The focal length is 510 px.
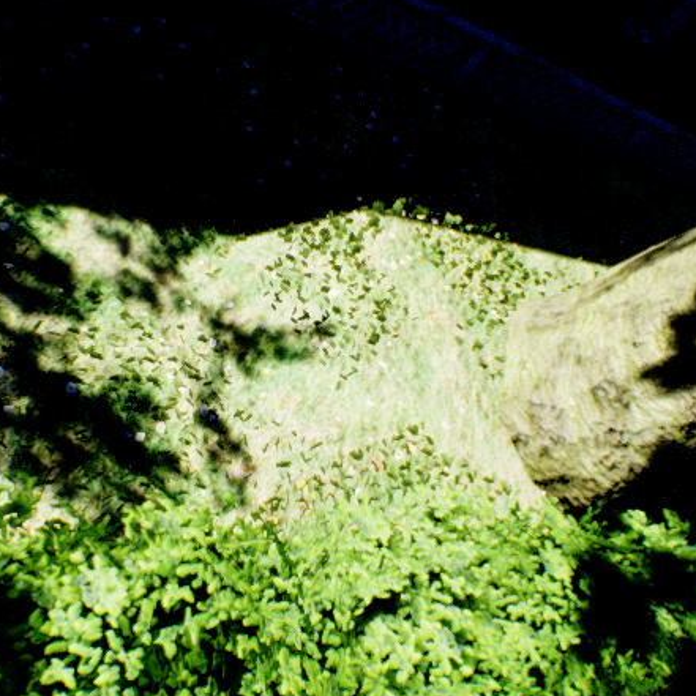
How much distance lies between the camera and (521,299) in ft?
21.5

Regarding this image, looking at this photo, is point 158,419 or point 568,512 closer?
point 158,419

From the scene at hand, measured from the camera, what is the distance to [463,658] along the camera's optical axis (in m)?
2.47

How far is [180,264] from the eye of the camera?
15.0ft

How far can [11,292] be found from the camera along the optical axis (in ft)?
11.9

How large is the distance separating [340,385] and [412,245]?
2.20 m

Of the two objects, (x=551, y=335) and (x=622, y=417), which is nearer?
(x=622, y=417)

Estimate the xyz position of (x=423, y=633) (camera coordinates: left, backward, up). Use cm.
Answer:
(-34, -239, -132)

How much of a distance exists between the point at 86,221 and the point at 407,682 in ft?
13.6

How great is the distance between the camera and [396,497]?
13.7ft

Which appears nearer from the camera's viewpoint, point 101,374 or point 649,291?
point 101,374

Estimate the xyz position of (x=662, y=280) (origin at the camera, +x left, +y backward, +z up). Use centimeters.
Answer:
(-285, -500, 63)

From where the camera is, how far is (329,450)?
13.7 ft

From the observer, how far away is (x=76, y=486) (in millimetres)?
3306

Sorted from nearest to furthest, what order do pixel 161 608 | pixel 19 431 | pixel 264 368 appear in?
pixel 161 608
pixel 19 431
pixel 264 368

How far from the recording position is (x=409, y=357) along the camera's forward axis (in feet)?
16.4

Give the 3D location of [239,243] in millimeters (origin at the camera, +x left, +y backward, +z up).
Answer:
(1126, -5063, 1067)

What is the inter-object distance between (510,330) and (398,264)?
1.57 meters

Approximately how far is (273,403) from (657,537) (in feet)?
9.30

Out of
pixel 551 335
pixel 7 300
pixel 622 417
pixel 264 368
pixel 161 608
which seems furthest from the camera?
pixel 551 335

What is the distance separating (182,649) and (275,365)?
8.81 ft

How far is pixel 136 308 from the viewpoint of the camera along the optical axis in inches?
163

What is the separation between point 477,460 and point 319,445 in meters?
1.61
